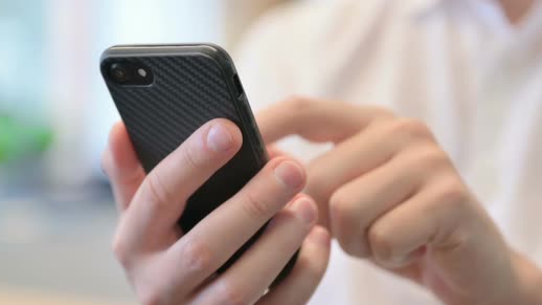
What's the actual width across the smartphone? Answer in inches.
That'd be about 2.5 inches.
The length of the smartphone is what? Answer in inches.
That's around 5.4 inches.
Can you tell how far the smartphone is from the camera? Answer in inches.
The smartphone sits about 21.2 inches away.
